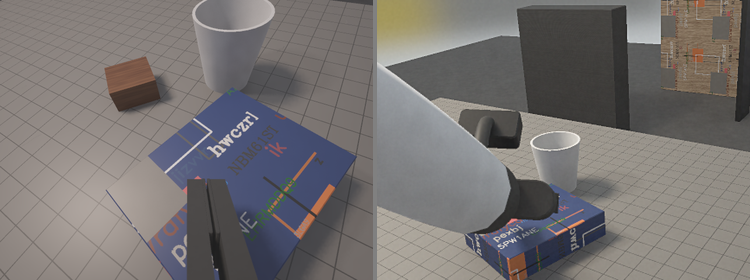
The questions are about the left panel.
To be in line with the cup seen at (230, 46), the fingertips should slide 29 mm right.
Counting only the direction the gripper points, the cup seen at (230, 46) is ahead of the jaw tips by 105 mm.
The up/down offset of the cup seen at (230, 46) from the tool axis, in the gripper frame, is 84 mm up.
